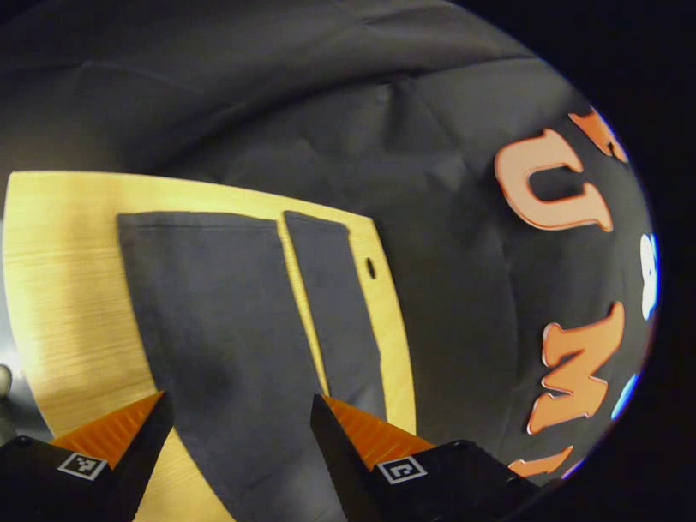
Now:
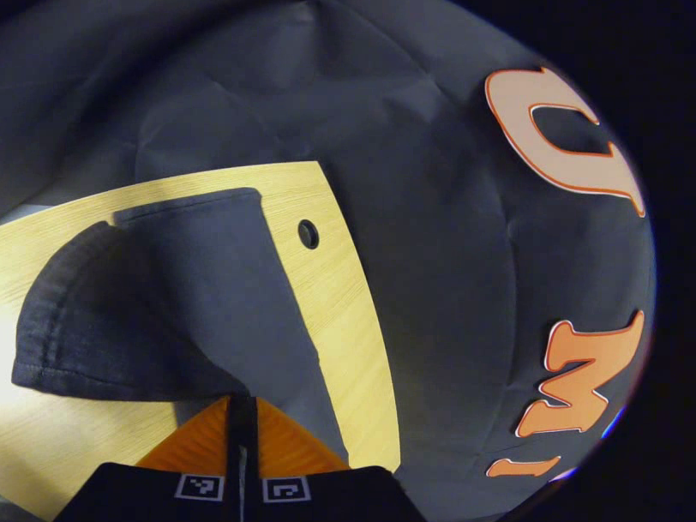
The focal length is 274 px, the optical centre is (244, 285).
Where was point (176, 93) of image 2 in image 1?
[269, 143]
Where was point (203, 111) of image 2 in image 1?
[287, 163]
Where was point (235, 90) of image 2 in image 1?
[316, 151]
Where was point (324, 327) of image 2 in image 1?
[381, 339]
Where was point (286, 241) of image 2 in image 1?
[360, 269]
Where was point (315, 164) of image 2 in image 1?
[370, 220]
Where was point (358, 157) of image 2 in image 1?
[402, 215]
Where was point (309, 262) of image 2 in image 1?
[372, 288]
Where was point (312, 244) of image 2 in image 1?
[373, 276]
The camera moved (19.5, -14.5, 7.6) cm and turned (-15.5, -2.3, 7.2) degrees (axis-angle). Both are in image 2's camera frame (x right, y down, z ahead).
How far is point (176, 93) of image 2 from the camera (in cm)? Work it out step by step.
In image 1: (269, 143)
Lens distortion: too large to triangulate
Estimated depth ≈ 49.1 cm
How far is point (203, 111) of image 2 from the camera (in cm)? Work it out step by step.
In image 1: (287, 163)
Lens distortion: too large to triangulate
Estimated depth ≈ 54.1 cm
